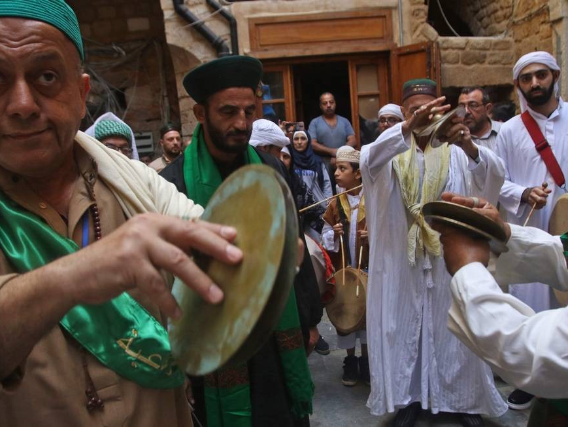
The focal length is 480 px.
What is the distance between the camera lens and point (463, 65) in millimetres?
9020

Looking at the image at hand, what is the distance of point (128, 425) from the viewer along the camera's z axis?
1.16 meters

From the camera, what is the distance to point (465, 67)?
9.03 m

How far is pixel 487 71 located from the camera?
9178 mm

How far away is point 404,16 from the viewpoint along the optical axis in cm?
891

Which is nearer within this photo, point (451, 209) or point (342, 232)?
point (451, 209)

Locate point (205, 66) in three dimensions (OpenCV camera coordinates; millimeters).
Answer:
(-428, -799, 2612)

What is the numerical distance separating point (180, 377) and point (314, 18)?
8.49 metres

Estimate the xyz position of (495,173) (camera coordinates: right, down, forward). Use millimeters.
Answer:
(1528, -286, 3542)

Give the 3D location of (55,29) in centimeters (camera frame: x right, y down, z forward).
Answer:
(-53, -43, 110)

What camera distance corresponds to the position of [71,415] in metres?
1.08

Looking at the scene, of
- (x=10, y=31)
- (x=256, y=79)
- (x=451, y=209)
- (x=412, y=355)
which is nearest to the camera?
(x=10, y=31)

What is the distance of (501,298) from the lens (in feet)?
4.84

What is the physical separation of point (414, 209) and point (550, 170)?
133 centimetres

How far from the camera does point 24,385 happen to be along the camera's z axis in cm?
105

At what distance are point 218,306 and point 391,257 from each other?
279cm

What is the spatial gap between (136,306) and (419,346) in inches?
113

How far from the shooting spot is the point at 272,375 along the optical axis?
224cm

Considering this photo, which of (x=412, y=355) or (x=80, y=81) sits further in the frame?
(x=412, y=355)

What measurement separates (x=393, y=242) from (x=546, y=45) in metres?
6.59

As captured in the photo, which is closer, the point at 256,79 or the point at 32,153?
the point at 32,153

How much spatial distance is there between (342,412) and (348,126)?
5.33m

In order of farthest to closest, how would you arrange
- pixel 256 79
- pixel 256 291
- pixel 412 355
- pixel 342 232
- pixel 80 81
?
pixel 342 232 > pixel 412 355 > pixel 256 79 > pixel 80 81 > pixel 256 291
